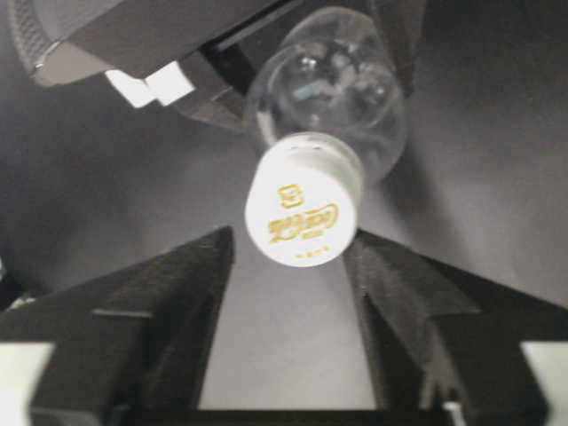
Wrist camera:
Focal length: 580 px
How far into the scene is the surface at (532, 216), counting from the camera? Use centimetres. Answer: 35.0 centimetres
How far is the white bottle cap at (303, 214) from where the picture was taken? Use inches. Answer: 6.1 inches
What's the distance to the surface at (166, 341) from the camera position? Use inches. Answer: 4.0 inches
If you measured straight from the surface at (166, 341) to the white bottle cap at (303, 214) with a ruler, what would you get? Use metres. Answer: 0.063 metres
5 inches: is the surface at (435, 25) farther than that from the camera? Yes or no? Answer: yes
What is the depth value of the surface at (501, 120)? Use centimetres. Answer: 32.6 centimetres
